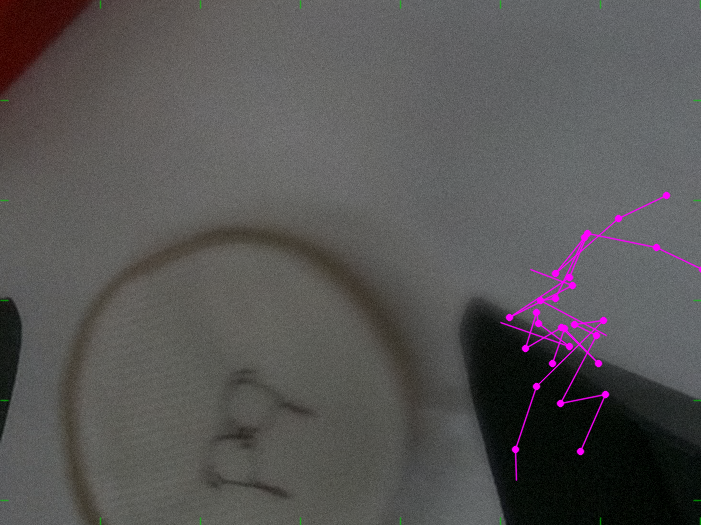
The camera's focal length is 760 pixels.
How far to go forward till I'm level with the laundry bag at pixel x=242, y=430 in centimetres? 5.0 cm
